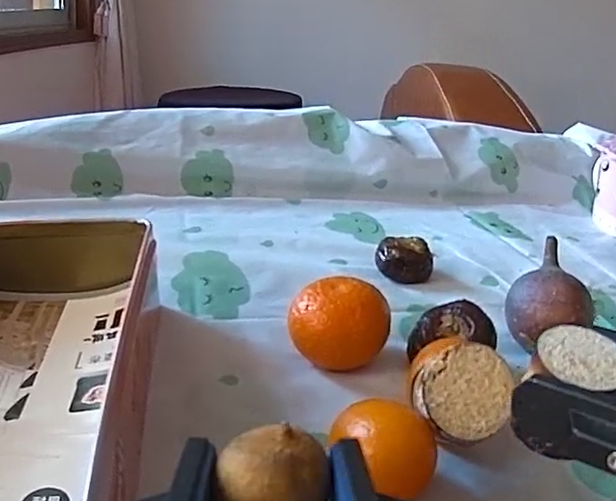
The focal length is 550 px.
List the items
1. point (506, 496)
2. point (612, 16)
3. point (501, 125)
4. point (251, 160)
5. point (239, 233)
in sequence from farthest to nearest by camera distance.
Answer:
point (612, 16) → point (501, 125) → point (251, 160) → point (239, 233) → point (506, 496)

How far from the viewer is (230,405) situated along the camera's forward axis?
0.210m

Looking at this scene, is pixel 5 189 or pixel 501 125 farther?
pixel 501 125

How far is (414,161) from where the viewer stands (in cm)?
48.8

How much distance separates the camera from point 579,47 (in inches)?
91.69

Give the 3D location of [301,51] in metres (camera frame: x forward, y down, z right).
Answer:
(2.459, -0.946, -0.021)

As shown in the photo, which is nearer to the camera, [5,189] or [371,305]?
[371,305]

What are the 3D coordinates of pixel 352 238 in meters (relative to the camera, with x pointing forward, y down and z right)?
(0.387, -0.009, 0.032)

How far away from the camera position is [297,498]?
99 millimetres

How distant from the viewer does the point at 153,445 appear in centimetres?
18.5

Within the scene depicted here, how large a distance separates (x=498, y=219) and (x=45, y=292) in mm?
364

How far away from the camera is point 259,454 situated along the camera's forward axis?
0.102 metres

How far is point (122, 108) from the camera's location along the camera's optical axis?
2.262 meters

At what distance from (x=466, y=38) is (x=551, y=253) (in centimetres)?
242.7

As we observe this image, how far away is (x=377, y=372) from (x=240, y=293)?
9.3cm

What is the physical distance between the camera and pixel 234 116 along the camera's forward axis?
48.4 centimetres

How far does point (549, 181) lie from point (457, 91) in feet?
3.336

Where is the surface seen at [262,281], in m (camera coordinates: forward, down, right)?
(0.309, 0.018, -0.026)

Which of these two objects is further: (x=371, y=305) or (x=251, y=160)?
(x=251, y=160)

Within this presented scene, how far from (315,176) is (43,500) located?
35.8 cm

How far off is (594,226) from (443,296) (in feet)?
0.891

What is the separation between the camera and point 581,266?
0.384m

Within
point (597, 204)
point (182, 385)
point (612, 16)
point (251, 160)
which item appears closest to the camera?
point (182, 385)
